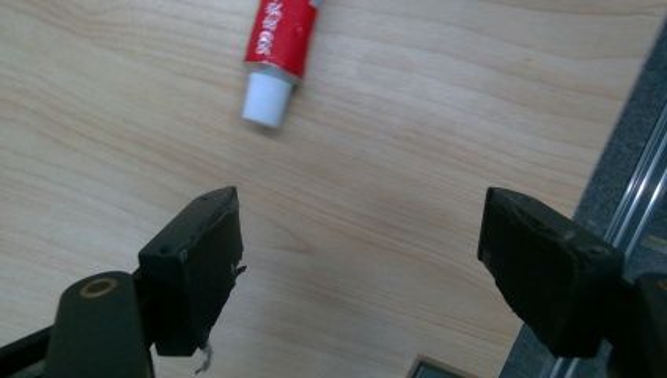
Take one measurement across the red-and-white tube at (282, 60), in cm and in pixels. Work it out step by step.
Actual size ≈ 1.9 cm
Edge pixels: (248, 51), (304, 66)
Size in pixels = sqrt((304 - 248)^2 + (66 - 51)^2) = 58 px
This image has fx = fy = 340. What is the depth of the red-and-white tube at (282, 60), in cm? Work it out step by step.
Depth = focal length * actual size / size in pixels = 340 * 1.9 / 58 = 11.1 cm
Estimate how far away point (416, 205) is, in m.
0.140
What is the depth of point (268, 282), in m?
0.142
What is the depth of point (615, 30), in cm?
13.4
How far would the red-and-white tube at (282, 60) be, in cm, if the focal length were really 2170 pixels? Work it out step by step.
Depth = focal length * actual size / size in pixels = 2170 * 1.9 / 58 = 71.1 cm
